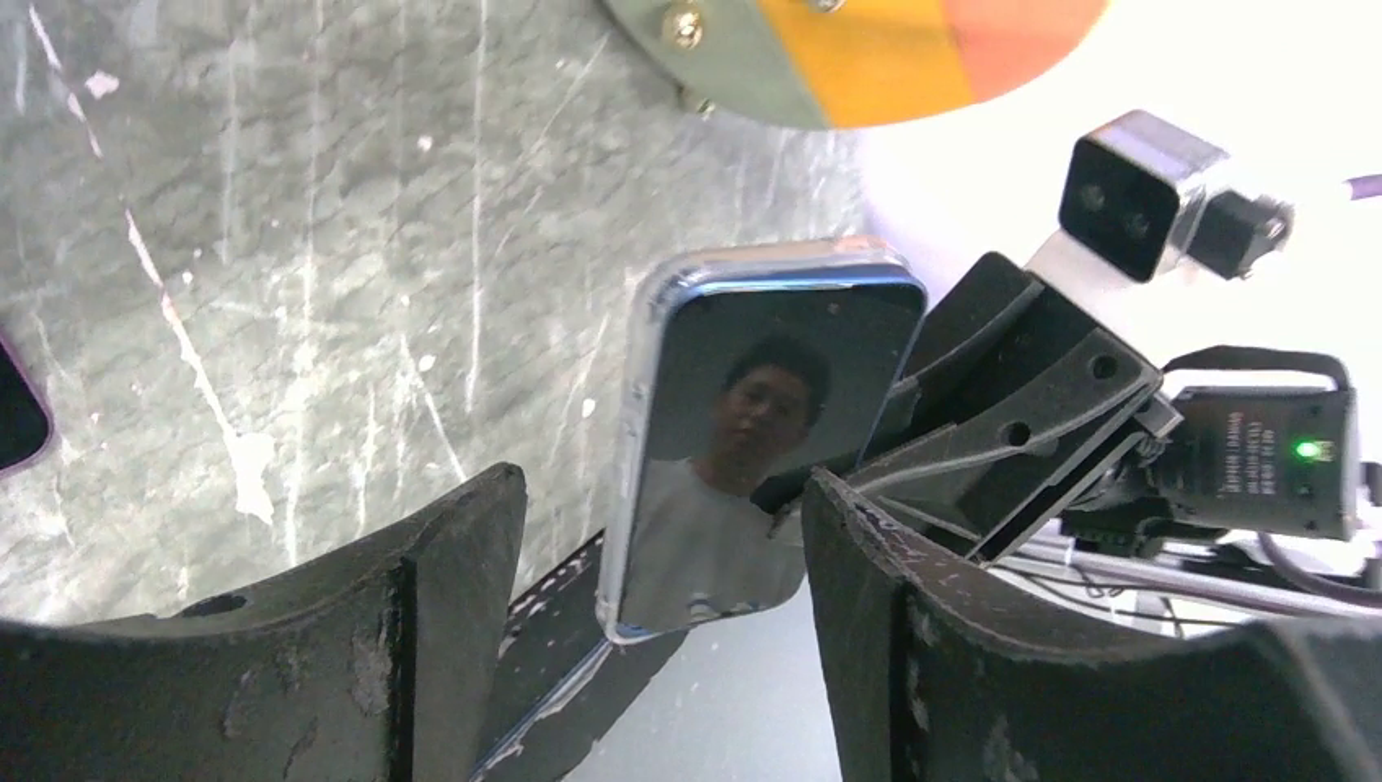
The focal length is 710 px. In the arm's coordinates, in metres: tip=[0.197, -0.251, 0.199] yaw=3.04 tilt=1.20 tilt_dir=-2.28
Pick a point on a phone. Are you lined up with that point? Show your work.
Phone: at (774, 326)
Spot straight below the gripper: (249, 432)
Offset right in the picture ≈ 0.022 m
Offset up in the picture ≈ 0.033 m
Picture right, in the arm's axes = (cos(yaw), sin(yaw)) = (cos(3.04), sin(3.04)) = (-0.995, 0.101)
Picture up, in the arm's axes = (-sin(yaw), cos(yaw)) = (-0.101, -0.995)
Move = offset right · picture right + offset up · picture up = 0.022 · (-0.995, 0.101) + 0.033 · (-0.101, -0.995) = (-0.025, -0.031) m
Target = tip + move = (0.197, -0.251) + (-0.025, -0.031) = (0.172, -0.282) m
Distance to move = √((-0.025)² + (-0.031)²) = 0.040 m
Lined up (within 0.02 m)? 0.040 ≥ 0.02, so no
